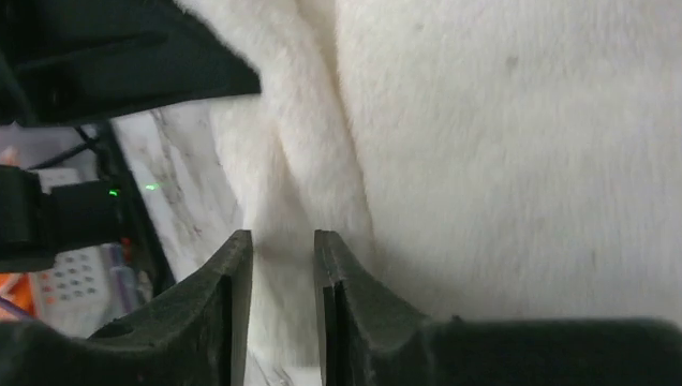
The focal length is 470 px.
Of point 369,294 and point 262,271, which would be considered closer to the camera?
point 369,294

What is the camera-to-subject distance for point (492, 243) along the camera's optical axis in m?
0.13

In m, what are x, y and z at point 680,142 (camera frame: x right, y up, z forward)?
(0.067, 0.010, 0.096)

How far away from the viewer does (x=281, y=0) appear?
0.15m

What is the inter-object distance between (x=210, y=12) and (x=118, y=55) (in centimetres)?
3.6

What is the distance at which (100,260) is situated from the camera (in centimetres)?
57.6

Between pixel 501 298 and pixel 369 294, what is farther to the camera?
pixel 501 298

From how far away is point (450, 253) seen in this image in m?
0.14

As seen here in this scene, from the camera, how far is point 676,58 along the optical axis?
3.69 inches

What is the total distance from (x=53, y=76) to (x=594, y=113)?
0.540 feet

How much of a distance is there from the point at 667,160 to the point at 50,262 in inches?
17.18

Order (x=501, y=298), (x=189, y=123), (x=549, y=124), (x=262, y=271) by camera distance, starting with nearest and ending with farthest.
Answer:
(x=549, y=124) → (x=501, y=298) → (x=262, y=271) → (x=189, y=123)

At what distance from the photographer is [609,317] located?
111 millimetres

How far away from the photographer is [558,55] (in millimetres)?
108

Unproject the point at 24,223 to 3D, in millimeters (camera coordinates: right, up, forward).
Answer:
(-254, -25, 353)

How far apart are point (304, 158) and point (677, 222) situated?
9.8 centimetres

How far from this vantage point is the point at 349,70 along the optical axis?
14.7cm
